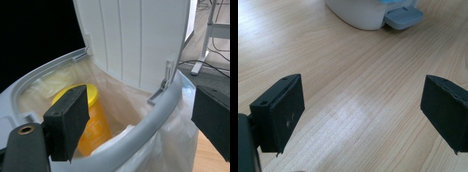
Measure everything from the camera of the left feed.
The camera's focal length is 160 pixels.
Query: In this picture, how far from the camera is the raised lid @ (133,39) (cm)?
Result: approximately 18.0 centimeters
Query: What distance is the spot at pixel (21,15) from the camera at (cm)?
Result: approximately 93.3 centimeters
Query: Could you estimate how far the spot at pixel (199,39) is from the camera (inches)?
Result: approximately 81.2 inches
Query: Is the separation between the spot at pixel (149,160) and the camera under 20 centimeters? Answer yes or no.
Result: yes
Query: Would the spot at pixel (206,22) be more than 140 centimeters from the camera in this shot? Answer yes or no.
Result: yes
